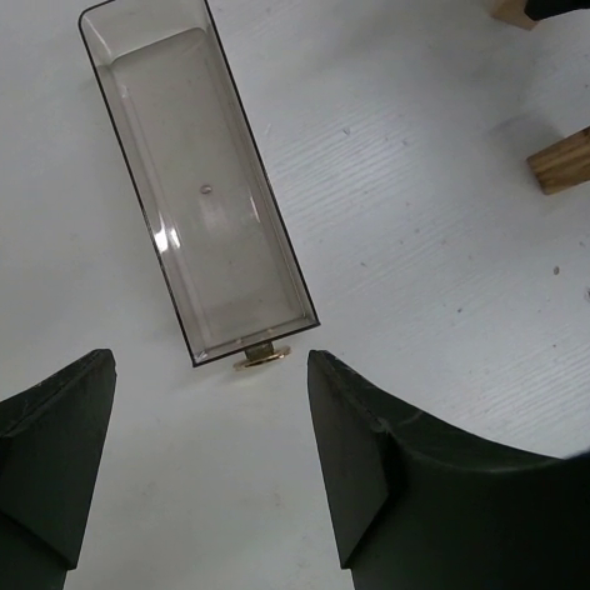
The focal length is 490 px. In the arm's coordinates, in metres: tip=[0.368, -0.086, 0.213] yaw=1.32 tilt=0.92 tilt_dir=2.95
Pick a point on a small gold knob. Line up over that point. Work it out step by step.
Small gold knob: at (261, 355)
Where the gripper would land: (240, 337)
Error right in the image: about 0.016 m
Error up in the image: about -0.010 m
Image right, in the arm's axes = (cos(yaw), sin(yaw)) = (cos(1.32), sin(1.32)) = (0.248, 0.969)
Image up, in the arm's axes = (-sin(yaw), cos(yaw)) = (-0.969, 0.248)
Move = error right * image right + error up * image up = 0.016 * (0.248, 0.969) + (-0.010) * (-0.969, 0.248) = (0.014, 0.013) m
New position = tip + move = (0.368, -0.086) + (0.014, 0.013) = (0.382, -0.073) m
Distance to move = sqrt(0.014^2 + 0.013^2) = 0.019 m
Lined up before moving (within 0.02 m)? 0.019 < 0.02, so yes
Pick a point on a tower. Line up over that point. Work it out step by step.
Tower: at (579, 153)
Where the gripper would land: (240, 337)
Error right in the image: about 0.203 m
Error up in the image: about 0.109 m
Image right, in the arm's axes = (cos(yaw), sin(yaw)) = (cos(1.32), sin(1.32)) = (0.248, 0.969)
Image up, in the arm's axes = (-sin(yaw), cos(yaw)) = (-0.969, 0.248)
Move = error right * image right + error up * image up = 0.203 * (0.248, 0.969) + 0.109 * (-0.969, 0.248) = (-0.055, 0.224) m
New position = tip + move = (0.368, -0.086) + (-0.055, 0.224) = (0.313, 0.138) m
Distance to move = sqrt((-0.055)^2 + 0.224^2) = 0.231 m
Lined up before moving (within 0.02 m)? 0.231 >= 0.02, so no
